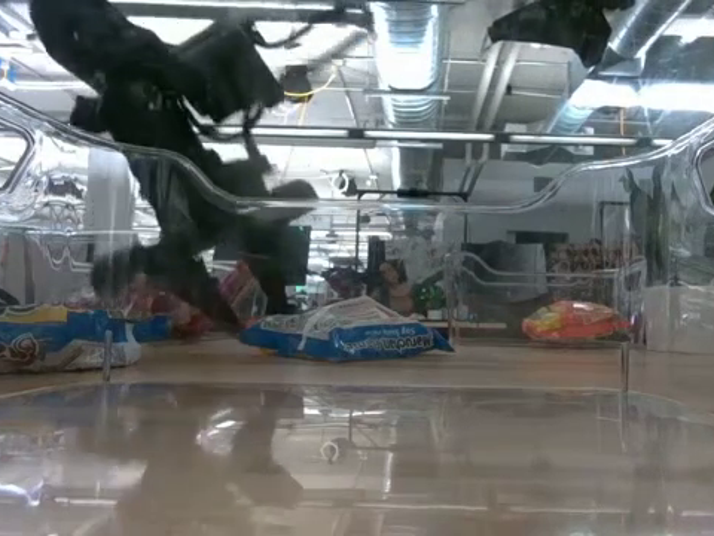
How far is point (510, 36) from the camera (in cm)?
38.7
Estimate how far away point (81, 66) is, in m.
0.369
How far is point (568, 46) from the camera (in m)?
0.397
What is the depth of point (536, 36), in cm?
38.5
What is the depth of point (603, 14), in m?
0.400
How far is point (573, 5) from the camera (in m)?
0.391
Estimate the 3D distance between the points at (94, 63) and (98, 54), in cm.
0.8
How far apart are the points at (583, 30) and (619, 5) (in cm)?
5.7
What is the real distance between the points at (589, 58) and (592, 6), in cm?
4.0
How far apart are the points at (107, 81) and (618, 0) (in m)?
0.402
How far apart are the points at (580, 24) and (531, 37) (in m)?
0.044
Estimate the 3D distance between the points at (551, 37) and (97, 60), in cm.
35.1
